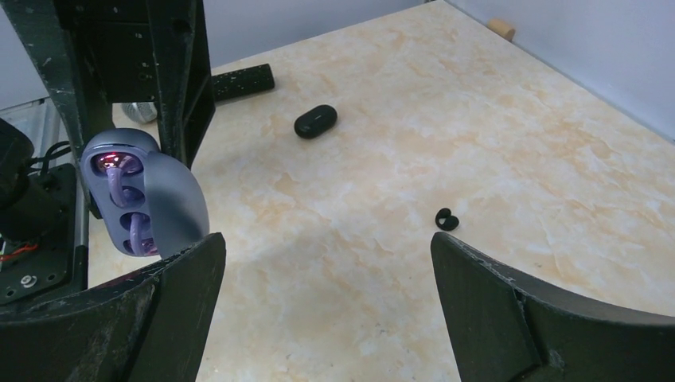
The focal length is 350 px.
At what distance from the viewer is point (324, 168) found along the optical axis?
0.449 m

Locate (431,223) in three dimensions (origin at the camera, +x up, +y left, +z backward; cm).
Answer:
(-3.3, -10.6, -38.6)

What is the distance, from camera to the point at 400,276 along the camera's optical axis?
0.350 meters

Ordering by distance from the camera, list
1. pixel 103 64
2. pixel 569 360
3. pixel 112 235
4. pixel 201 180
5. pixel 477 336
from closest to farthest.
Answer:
1. pixel 569 360
2. pixel 477 336
3. pixel 112 235
4. pixel 103 64
5. pixel 201 180

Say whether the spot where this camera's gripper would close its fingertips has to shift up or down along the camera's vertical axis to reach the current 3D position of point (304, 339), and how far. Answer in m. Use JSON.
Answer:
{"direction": "down", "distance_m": 0.116}

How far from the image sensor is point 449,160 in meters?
0.442

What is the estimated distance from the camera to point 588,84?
1.737ft

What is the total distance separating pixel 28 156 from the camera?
1.193ft

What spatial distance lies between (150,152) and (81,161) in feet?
0.083

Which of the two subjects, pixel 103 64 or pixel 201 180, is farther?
pixel 201 180

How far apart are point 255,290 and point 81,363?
0.984 feet

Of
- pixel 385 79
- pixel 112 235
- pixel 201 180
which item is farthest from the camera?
pixel 385 79

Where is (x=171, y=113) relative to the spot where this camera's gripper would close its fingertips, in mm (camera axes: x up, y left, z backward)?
(57, 71, -6)

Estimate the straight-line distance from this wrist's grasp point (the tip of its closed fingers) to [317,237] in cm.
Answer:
24.0

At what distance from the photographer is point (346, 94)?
0.542 m

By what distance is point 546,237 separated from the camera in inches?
14.35

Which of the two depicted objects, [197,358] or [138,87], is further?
[138,87]

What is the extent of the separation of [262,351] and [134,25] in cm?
27.4

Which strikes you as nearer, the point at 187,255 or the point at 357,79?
the point at 187,255

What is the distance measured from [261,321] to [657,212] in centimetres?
43.8

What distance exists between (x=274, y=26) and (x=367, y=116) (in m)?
0.327

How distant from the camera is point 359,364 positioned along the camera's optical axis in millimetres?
303

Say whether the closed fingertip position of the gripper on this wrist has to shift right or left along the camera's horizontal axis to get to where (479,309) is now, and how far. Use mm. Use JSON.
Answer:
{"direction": "right", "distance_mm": 46}

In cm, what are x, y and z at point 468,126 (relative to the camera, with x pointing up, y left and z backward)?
(9.4, -18.2, -47.8)

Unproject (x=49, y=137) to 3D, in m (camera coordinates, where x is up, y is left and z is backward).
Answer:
(0.087, 0.447, -0.528)

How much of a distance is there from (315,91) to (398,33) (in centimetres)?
22.1

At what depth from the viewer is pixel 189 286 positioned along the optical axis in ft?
0.363
